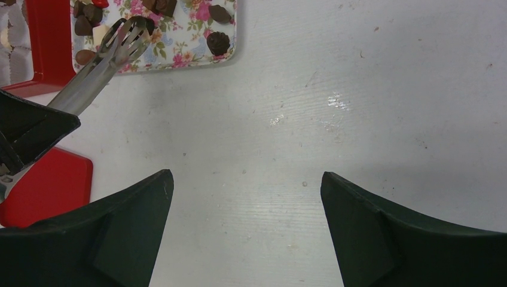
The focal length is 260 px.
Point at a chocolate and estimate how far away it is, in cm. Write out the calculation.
Position in the image: (217, 41)
Edge pixels: (218, 31), (218, 55)
Apparent span = 55 − 31 = 24 px
Real span ≈ 2.8 cm
Distance = focal length × real span ÷ apparent span = 260 × 2.8 ÷ 24 = 30.3 cm
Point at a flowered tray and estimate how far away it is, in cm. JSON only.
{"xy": [178, 50], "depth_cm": 35.8}
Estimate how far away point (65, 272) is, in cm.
6.3
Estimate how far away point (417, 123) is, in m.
0.26
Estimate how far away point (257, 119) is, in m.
0.33
